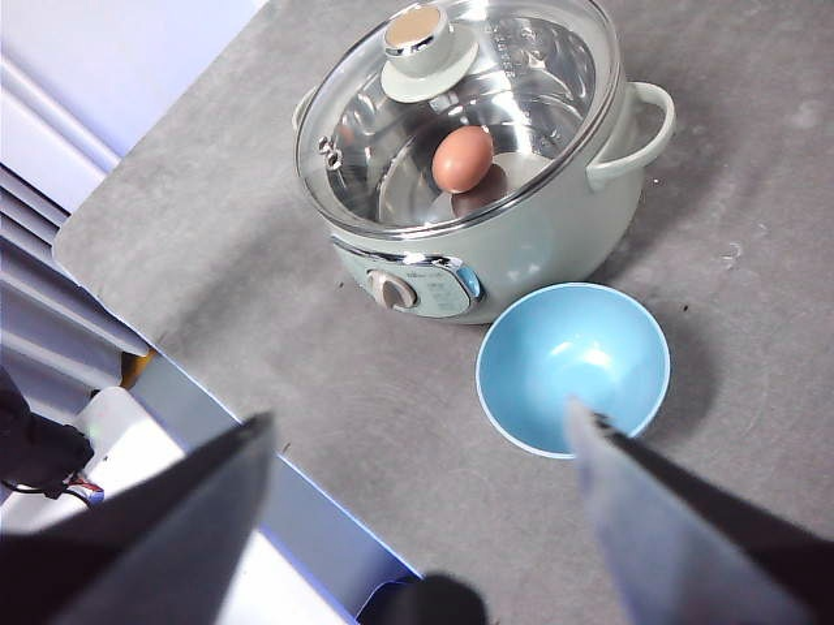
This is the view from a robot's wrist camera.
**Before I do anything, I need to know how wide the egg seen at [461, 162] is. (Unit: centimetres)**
5 centimetres.

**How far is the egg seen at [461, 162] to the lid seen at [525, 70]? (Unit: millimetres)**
87 millimetres.

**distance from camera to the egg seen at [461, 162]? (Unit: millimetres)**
452 millimetres.

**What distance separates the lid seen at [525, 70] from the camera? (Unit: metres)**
0.46 metres.

